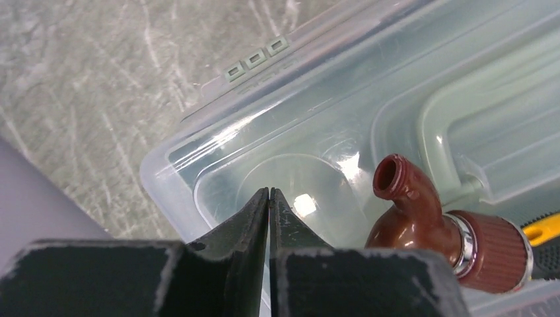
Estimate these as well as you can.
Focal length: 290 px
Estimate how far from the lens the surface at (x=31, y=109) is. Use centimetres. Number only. 35.8
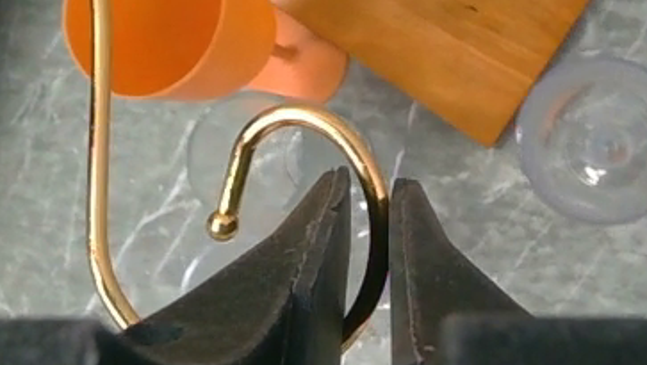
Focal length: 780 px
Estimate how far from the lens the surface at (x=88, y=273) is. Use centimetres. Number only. 56.5
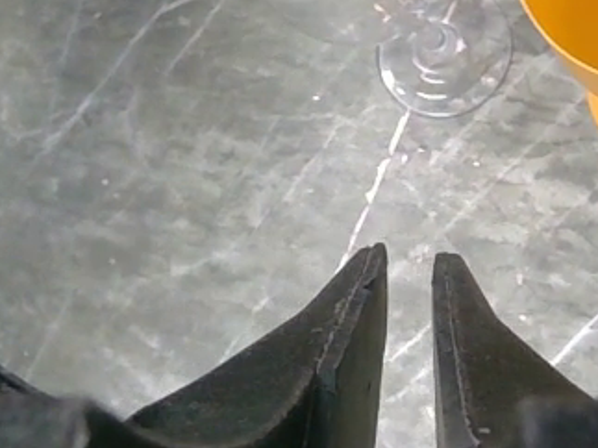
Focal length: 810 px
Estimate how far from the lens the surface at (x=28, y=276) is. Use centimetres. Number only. 48.5
